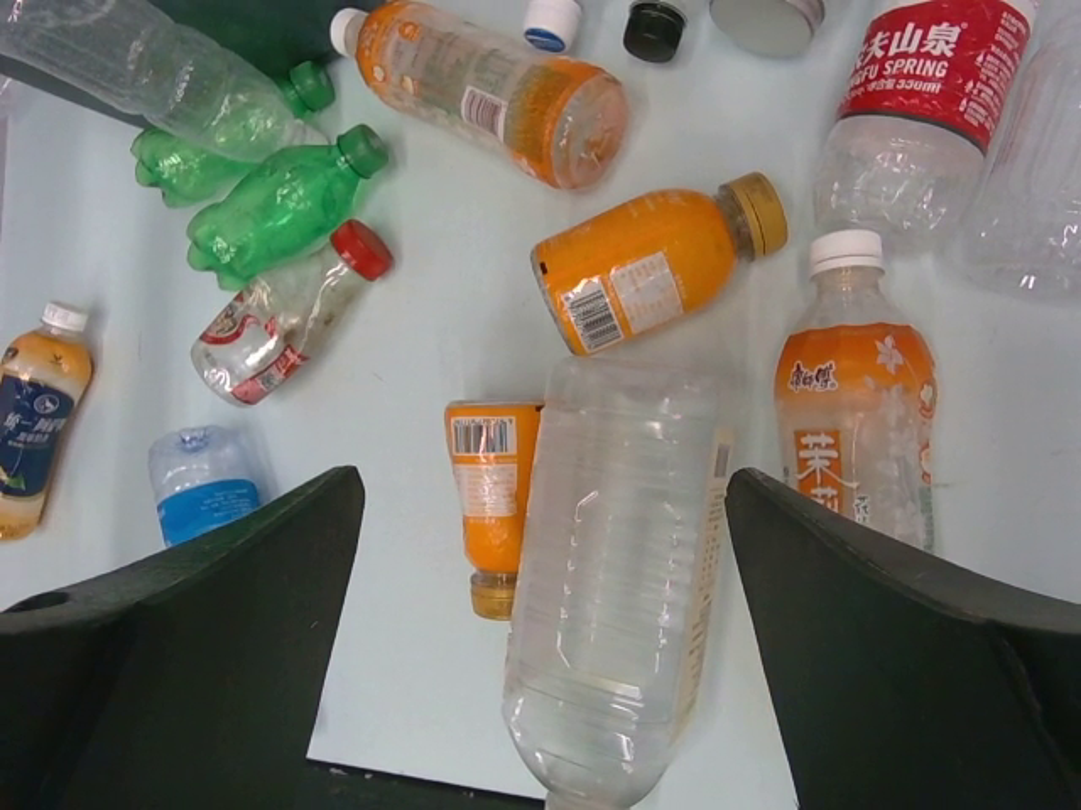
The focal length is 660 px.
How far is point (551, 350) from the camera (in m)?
0.39
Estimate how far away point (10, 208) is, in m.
0.69
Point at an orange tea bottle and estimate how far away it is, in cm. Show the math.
Pixel: (553, 110)
Edge pixels: (453, 131), (500, 34)
Apparent span = √((500 - 453)² + (131 - 34)²) = 108 px
Actual span ≈ 5.8 cm
Depth = focal length · actual span / apparent span = 660 · 5.8 / 108 = 35.4 cm
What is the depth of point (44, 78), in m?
0.48
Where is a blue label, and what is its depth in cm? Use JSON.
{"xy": [196, 510], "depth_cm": 43.2}
